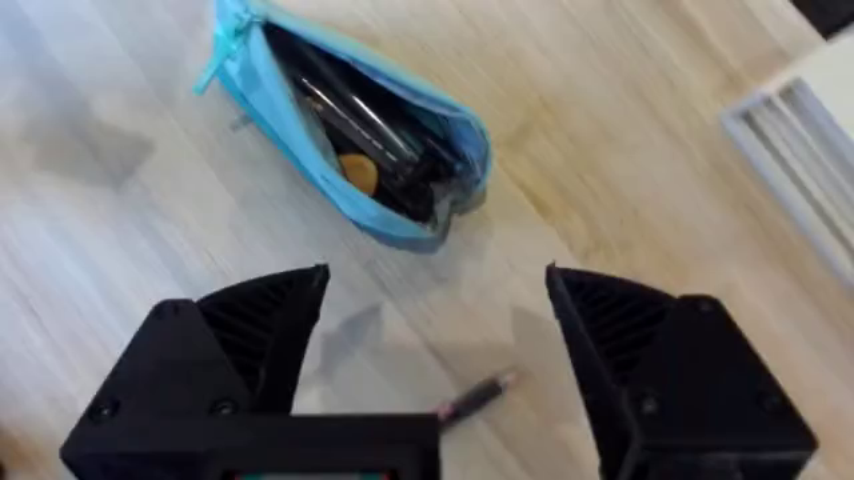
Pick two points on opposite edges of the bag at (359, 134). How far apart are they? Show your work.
Physical span ≈ 19.4 cm
Endpoints: (214, 43), (470, 203)
Apparent span = √((470 − 214)² + (203 − 43)²) = 302 px
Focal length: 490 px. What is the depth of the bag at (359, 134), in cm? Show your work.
Depth = focal length × physical span ÷ apparent span = 490 × 19.4 ÷ 302 = 31.5 cm
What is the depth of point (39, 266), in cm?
35.4
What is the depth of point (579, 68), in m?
0.41
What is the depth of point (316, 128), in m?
0.33
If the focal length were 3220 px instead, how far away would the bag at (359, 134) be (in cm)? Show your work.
Depth = focal length × physical span ÷ apparent span = 3220 × 19.4 ÷ 302 = 206.8 cm
